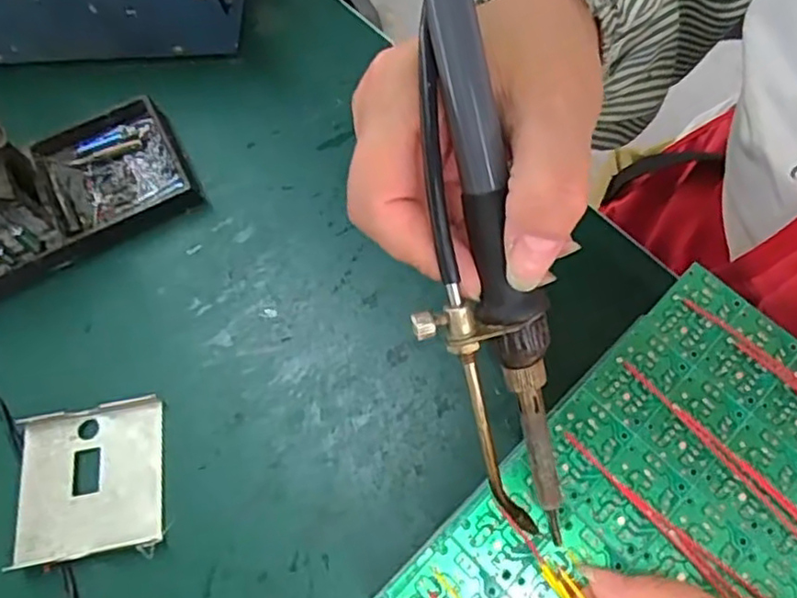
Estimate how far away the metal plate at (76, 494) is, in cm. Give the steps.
Endpoints: (158, 399), (9, 570)
Real span ≈ 10.7 cm
Apparent span = √((158 − 9)² + (570 − 399)²) = 227 px
Focal length ≈ 680 px
Distance from the camera = focal length × real span / apparent span = 680 × 10.7 / 227 = 32.1 cm
